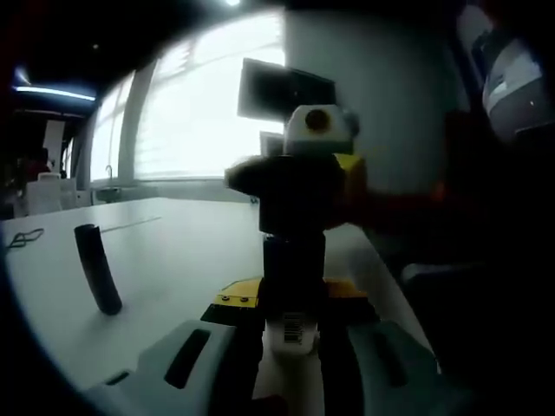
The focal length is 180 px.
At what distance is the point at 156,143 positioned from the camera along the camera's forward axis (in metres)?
1.514

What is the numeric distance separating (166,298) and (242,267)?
113 millimetres

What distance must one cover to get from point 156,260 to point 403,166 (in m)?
1.293

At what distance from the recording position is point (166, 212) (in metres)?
0.591

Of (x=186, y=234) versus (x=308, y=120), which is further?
(x=186, y=234)

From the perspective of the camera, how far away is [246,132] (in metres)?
1.268

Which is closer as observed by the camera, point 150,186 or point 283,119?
point 283,119

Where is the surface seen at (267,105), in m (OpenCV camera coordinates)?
(-0.087, -0.532, 0.901)

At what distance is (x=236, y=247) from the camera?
0.308 m

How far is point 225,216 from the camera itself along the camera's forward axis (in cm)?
58.0

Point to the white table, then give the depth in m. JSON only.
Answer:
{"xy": [173, 252], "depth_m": 0.259}

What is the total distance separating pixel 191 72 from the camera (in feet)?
4.474

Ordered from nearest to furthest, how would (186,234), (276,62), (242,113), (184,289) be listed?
(184,289), (186,234), (242,113), (276,62)

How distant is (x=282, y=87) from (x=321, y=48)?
0.661 meters

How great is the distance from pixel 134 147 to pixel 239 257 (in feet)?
7.747

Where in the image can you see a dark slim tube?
[98, 269]

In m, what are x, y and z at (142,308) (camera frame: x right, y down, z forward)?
(-0.134, 0.100, 0.114)

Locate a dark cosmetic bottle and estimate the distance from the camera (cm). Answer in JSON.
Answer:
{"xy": [294, 269], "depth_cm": 9.0}

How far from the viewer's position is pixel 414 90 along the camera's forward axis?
0.895 metres

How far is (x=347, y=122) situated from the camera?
0.569 ft
